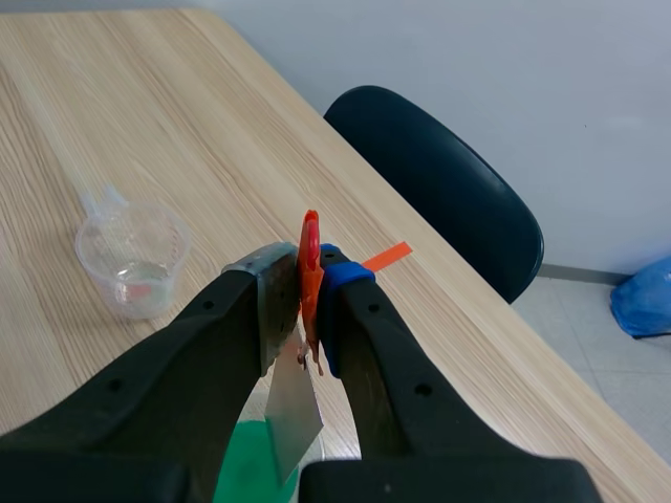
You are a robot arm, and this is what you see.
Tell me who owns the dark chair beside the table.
I can't tell from the photo who owns the chair.
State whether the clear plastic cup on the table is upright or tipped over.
The clear plastic cup is standing upright.
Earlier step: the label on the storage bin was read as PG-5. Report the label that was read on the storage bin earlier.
PG-5
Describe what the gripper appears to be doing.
Holding a small orange-red object above a table.
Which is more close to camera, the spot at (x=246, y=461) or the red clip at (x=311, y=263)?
The red clip.
